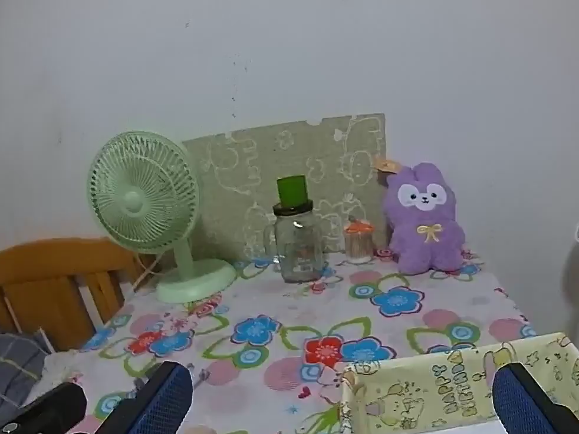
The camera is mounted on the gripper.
What width must the gripper clear to close on the purple plush bunny?
0.120 m

If you measured straight from the green desk fan at pixel (142, 184) to the yellow-green cartoon-print box at pixel (385, 399) with a ruler, what would you get?
0.476 m

Pick the farther one: the green lid or the yellow-green cartoon-print box.
The green lid

